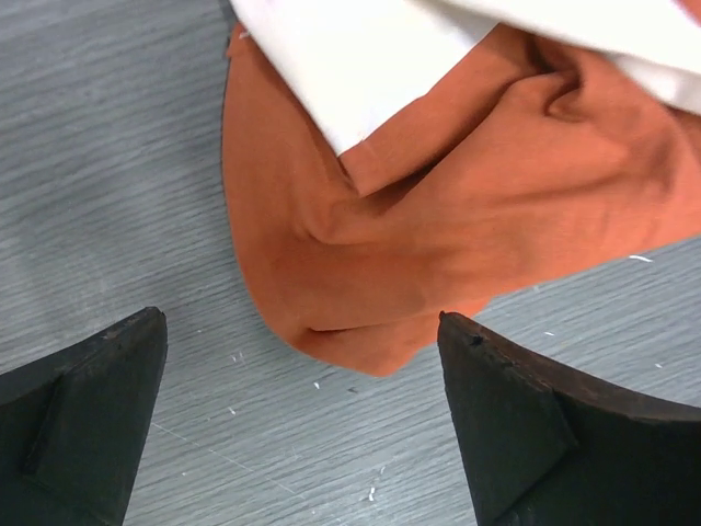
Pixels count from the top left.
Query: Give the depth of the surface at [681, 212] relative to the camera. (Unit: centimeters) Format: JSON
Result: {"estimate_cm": 16.2}
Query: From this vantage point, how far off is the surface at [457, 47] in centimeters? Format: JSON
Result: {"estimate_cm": 16.5}
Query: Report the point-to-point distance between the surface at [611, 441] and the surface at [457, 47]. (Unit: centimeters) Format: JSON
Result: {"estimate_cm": 13.8}
